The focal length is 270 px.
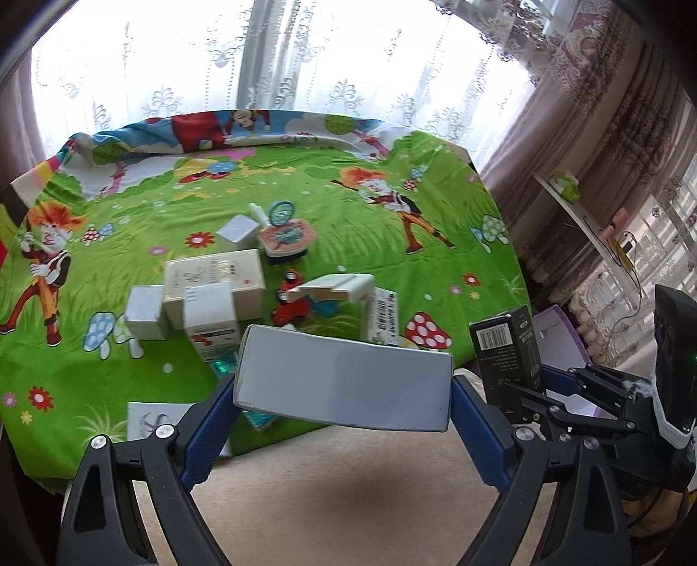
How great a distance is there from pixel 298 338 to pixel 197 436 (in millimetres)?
53

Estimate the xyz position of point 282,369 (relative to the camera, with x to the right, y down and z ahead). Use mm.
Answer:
(-24, 26, 98)

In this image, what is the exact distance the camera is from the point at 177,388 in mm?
205

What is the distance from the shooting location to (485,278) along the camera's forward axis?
0.41 m

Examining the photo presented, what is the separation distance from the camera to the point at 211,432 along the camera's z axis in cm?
7.6

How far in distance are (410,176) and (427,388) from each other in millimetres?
530

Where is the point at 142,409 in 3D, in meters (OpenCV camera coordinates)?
(-0.159, 0.085, 0.155)

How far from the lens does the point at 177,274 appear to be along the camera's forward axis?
21.6 centimetres

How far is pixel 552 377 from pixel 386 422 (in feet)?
0.52

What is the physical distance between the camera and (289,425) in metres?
0.22

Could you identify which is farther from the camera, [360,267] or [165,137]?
[165,137]

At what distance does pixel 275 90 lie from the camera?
48.7cm

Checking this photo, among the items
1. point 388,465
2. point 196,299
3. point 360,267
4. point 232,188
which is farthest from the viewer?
point 232,188

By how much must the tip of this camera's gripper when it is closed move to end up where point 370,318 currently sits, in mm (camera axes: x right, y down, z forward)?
(27, -17, 144)

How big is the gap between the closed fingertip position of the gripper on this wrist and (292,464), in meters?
0.09

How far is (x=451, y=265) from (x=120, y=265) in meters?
0.48

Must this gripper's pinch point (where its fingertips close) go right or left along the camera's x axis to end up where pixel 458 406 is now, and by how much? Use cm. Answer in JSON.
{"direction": "right", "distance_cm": 4.7}

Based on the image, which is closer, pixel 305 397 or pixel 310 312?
pixel 305 397

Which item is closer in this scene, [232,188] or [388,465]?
[388,465]

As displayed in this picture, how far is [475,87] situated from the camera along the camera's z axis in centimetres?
62.2

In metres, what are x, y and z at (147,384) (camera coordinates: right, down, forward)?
(-0.185, 0.079, 0.195)

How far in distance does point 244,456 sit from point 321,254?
0.25 metres

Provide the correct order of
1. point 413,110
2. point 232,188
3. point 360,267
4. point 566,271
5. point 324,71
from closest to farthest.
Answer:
point 360,267
point 232,188
point 324,71
point 413,110
point 566,271

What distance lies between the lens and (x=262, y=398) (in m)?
0.09

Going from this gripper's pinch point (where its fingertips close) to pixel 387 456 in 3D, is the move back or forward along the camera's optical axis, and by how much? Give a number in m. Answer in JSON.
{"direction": "forward", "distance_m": 0.034}

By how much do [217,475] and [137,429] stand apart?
7.5 cm

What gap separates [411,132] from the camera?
21.85 inches
